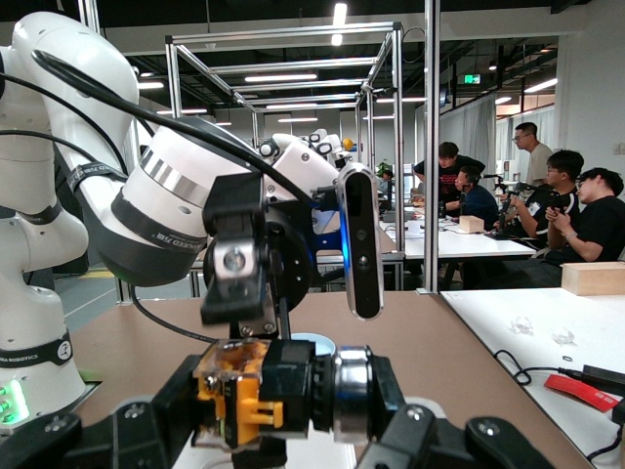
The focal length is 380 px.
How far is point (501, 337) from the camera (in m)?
1.019
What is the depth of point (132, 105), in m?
0.232
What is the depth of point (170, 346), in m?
1.044
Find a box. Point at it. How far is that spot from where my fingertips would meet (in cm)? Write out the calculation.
Where the fingertips would meet: at (289, 373), depth ≈ 16.4 cm
Box: at (470, 224), depth ≈ 276.2 cm
Ahead = object depth − fingertip depth = 276.2 − 16.4 = 259.8 cm
Right of the fingertips ≈ 114.9 cm
Down from the fingertips ≈ -14.7 cm
Straight-line distance = √(ahead² + right² + down²) = √(259.8² + 114.9² + (-14.7)²) = 284.5 cm
